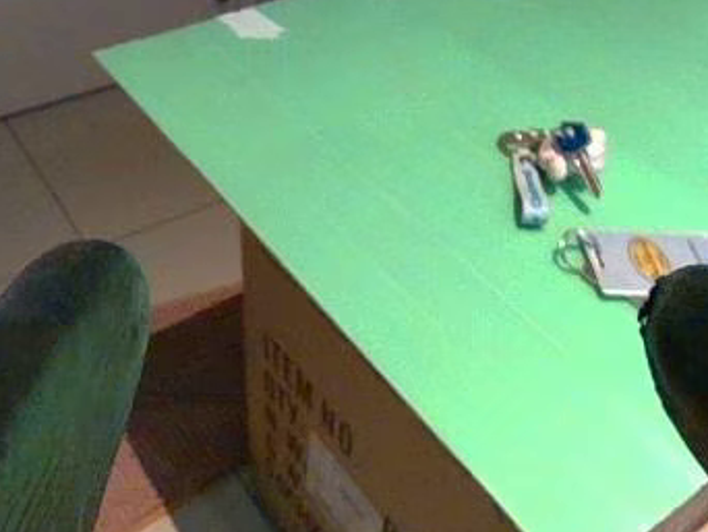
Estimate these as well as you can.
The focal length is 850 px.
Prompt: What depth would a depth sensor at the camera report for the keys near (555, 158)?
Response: Its depth is about 486 mm.

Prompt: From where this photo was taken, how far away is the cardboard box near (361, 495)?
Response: About 677 mm.

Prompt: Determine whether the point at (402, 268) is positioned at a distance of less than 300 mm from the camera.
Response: no

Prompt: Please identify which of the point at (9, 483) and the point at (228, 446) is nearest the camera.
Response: Should be the point at (9, 483).

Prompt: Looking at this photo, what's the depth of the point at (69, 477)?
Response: It's 76 mm away.

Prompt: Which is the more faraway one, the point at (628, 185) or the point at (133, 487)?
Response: The point at (133, 487) is the more distant one.

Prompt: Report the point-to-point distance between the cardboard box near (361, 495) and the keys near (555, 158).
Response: Approximately 328 mm.

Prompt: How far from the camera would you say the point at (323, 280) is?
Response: I'd estimate 433 mm.

